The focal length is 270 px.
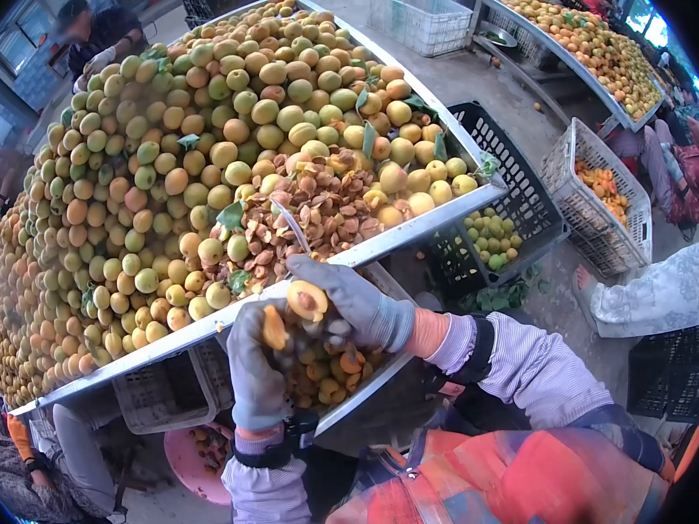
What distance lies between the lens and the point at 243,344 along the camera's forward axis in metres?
0.22

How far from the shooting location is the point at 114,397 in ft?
1.58

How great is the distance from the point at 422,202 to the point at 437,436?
1.184 ft

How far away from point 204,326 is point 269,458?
203 mm

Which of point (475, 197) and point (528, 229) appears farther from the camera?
point (528, 229)

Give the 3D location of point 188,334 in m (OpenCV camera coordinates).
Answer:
(-0.235, 0.107, 0.333)

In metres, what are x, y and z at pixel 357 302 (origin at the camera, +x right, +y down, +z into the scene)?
(0.007, 0.037, 0.246)

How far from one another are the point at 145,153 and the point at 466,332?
0.51 meters

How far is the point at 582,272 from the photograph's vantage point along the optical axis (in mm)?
832

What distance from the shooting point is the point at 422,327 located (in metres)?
0.26

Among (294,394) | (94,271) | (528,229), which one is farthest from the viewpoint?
(528,229)

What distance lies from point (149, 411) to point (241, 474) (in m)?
0.62

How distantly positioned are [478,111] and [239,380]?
0.89 metres

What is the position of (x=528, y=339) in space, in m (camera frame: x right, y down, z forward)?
(0.202, 0.086, 0.243)

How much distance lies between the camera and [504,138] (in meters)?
0.63

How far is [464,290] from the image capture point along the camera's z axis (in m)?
0.80

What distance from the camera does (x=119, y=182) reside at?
313 millimetres

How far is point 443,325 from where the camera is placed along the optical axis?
0.26 m

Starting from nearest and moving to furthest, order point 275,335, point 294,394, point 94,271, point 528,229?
point 275,335, point 94,271, point 294,394, point 528,229

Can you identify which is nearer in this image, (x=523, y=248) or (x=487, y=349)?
(x=487, y=349)

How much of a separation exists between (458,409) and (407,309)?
11.30 inches

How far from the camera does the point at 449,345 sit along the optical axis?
0.830 feet

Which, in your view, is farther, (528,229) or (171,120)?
(528,229)
